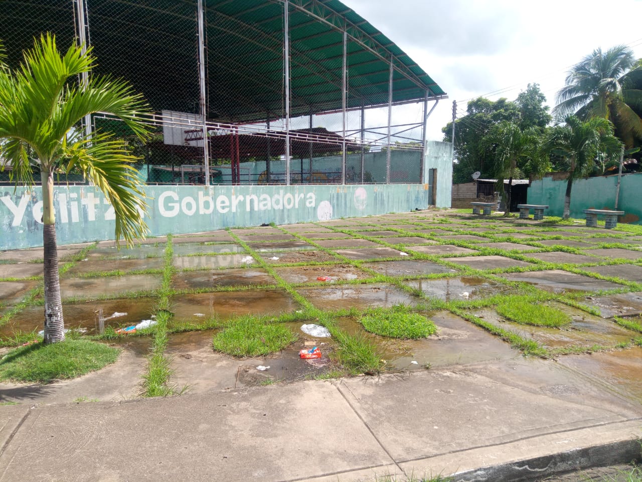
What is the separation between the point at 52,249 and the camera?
11.6 ft

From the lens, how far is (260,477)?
2156mm

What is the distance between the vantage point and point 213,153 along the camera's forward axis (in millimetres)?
22344

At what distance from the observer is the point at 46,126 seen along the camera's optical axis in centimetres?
328

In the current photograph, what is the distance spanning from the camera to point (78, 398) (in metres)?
2.92

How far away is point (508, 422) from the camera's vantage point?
106 inches

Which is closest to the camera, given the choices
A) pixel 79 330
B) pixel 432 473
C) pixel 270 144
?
pixel 432 473

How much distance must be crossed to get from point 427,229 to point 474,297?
8.22 meters

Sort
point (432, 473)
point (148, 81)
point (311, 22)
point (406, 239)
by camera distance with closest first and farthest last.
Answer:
point (432, 473)
point (406, 239)
point (311, 22)
point (148, 81)

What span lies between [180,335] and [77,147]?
2.01 meters

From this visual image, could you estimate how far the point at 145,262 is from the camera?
7.79m

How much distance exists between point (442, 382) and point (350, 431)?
3.35 ft

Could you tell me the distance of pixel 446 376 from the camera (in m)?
3.34

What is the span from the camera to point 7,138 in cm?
348

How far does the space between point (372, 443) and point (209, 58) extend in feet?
63.4

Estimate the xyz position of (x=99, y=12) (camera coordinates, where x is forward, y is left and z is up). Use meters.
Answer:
(14.66, 8.01, 8.23)

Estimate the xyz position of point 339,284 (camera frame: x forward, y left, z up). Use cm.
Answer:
(634, -29, -69)

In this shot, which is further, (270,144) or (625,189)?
(270,144)

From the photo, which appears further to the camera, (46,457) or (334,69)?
(334,69)

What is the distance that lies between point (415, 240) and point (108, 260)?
7.48 metres

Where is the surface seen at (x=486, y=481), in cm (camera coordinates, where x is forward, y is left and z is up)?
(228, -93, -134)

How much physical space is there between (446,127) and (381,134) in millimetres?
20247
